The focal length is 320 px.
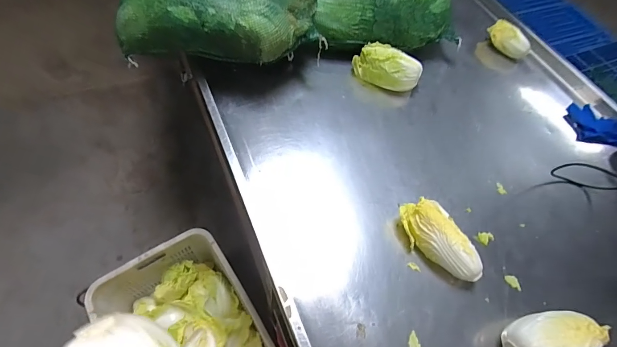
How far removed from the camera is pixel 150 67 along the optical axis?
1.606 meters

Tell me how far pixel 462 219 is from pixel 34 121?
182.1 cm

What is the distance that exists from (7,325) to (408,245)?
1439mm

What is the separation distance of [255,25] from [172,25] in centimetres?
17.7

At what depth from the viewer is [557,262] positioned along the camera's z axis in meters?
0.655

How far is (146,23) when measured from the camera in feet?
2.255

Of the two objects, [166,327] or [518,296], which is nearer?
[518,296]

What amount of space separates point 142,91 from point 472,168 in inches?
60.07

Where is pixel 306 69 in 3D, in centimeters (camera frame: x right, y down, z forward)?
(-0.7, -28.4, 88.4)

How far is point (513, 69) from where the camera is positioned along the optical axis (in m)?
0.929

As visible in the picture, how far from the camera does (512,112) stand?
0.845 meters

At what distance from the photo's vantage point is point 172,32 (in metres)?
0.700

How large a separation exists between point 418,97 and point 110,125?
1.378m

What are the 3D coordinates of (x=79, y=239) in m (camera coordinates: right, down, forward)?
(-0.935, 0.270, 1.324)

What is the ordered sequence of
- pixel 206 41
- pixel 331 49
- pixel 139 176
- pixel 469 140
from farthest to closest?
1. pixel 139 176
2. pixel 331 49
3. pixel 469 140
4. pixel 206 41

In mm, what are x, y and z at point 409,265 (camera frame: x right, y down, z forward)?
(207, 187, 662)

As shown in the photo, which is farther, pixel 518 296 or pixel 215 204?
pixel 215 204

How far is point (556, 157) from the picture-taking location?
0.775 m

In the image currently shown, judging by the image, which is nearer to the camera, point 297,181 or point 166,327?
point 297,181

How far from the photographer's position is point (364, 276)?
25.32 inches

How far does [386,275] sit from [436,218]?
0.491 feet

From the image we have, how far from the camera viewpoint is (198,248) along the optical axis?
115.0 cm

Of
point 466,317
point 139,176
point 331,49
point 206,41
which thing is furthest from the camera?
point 139,176
